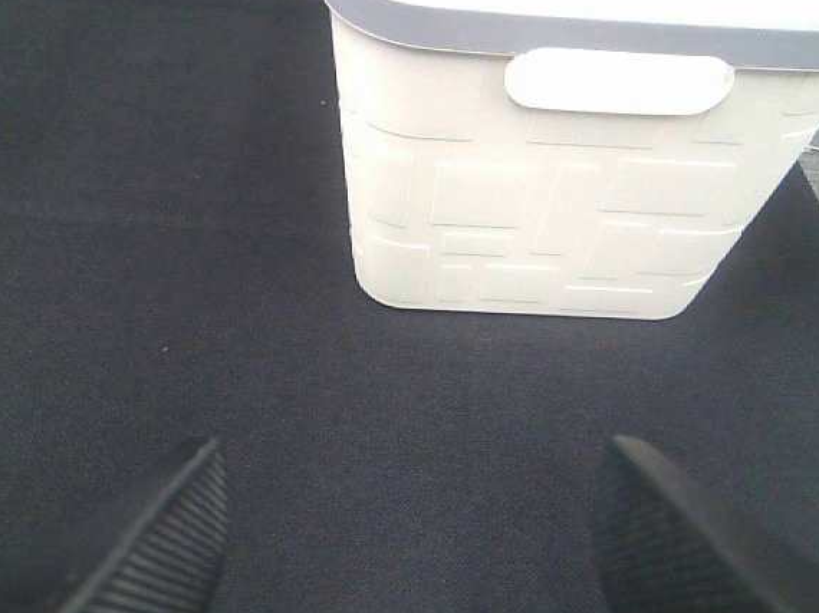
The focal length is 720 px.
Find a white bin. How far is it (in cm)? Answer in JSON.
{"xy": [562, 148], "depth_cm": 32.4}
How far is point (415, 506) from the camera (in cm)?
36.9
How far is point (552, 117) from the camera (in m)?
0.31
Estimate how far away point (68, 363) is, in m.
0.41
